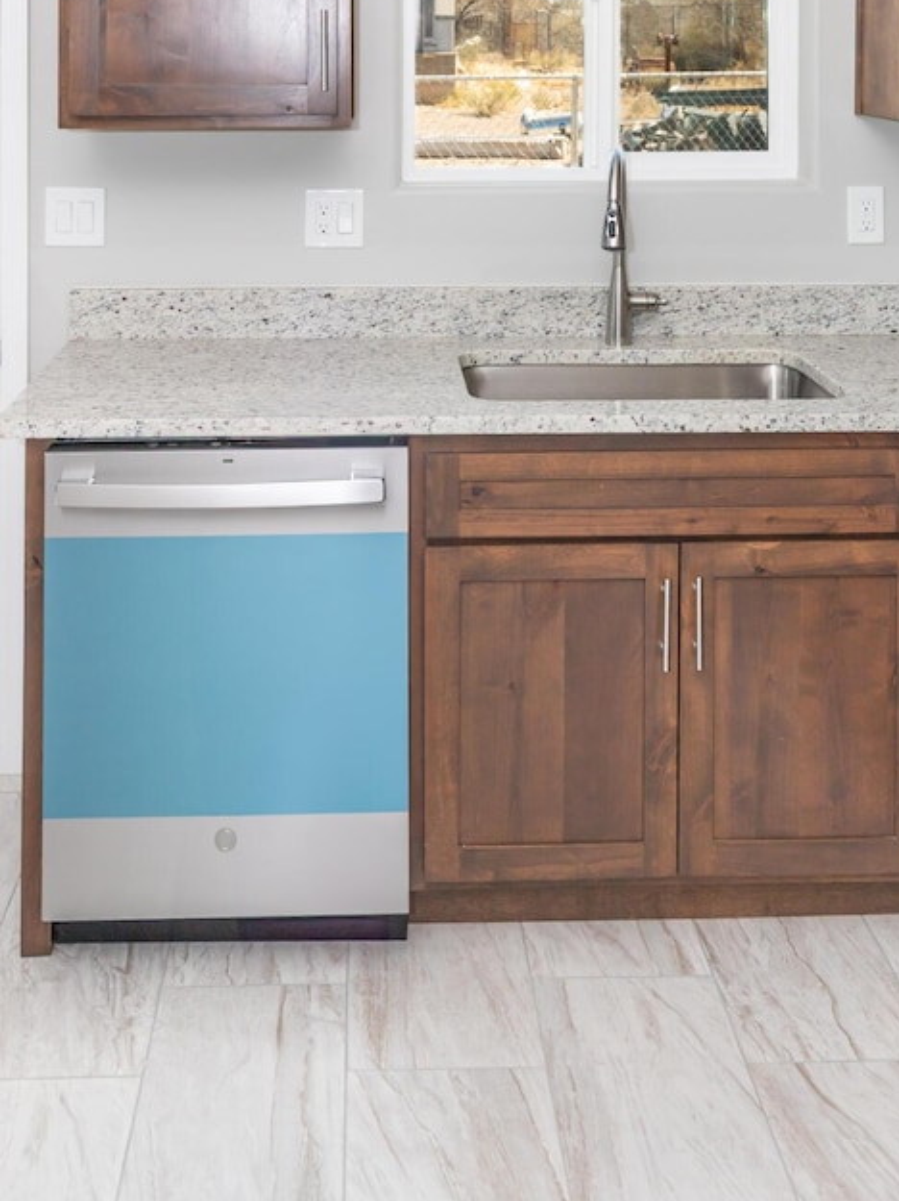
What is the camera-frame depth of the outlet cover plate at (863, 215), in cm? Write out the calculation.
Edge pixels: (865, 185), (865, 245)
Real size across the view ~ 11.8 cm
Size in pixels = 245 - 185 = 60 px
Focal length ~ 1970 px
Depth = focal length * real size / size in pixels = 1970 * 11.8 / 60 = 387.4 cm
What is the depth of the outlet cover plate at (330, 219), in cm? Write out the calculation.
Edge pixels: (304, 219), (364, 219)
Real size across the view ~ 11.4 cm
Size in pixels = 364 - 304 = 60 px
Depth = focal length * real size / size in pixels = 1970 * 11.4 / 60 = 374.3 cm
